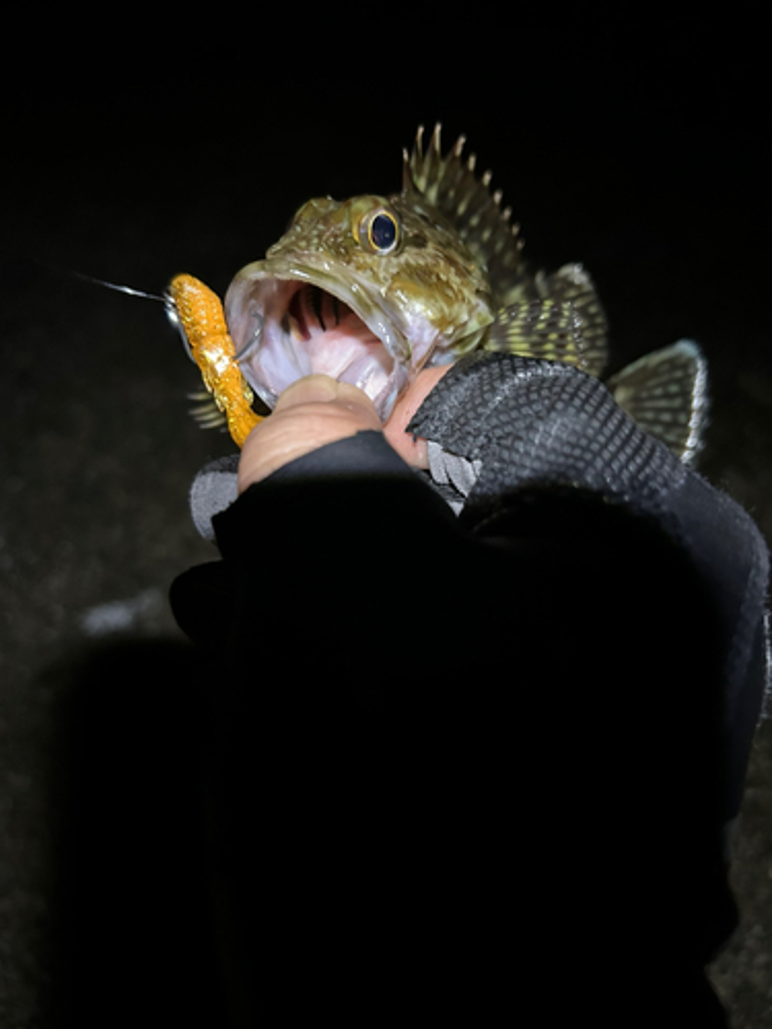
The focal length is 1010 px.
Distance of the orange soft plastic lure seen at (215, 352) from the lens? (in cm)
About 25.3 cm
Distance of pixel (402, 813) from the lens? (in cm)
About 19.8 cm
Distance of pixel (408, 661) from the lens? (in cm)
About 19.2 cm
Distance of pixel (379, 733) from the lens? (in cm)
About 19.4 cm
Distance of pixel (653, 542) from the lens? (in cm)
About 21.0 cm
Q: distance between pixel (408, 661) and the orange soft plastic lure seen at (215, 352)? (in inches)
About 4.0 in
